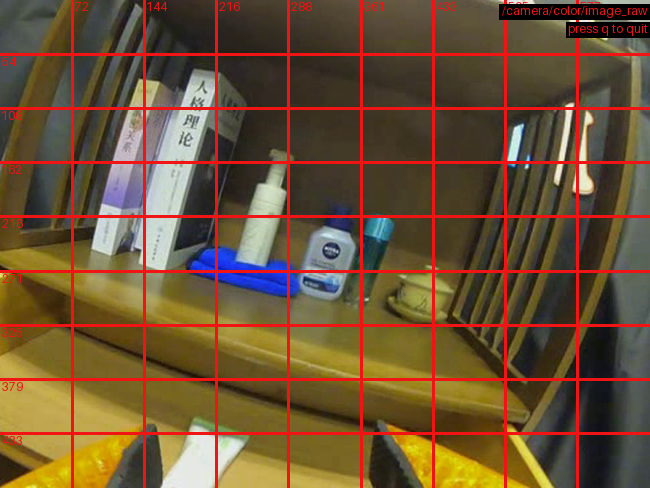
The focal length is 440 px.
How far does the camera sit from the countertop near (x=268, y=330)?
15.0 inches.
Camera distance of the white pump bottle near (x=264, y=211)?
Maybe 22.4 inches.
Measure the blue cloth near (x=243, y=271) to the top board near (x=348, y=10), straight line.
approx 14.5 inches
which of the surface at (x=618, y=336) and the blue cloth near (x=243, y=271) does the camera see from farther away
The surface at (x=618, y=336) is further.
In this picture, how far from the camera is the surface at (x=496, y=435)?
About 12.8 inches from the camera.
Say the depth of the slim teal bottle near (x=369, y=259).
Roughly 22.6 inches.
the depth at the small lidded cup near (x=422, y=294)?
Estimated at 22.1 inches.
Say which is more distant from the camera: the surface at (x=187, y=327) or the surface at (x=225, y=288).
I think the surface at (x=225, y=288).
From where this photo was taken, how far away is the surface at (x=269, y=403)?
The depth is 17.5 inches.
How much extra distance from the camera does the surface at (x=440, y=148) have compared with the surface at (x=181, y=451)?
That's about 13.9 inches.
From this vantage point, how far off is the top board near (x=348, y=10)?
Somewhere near 16.4 inches.
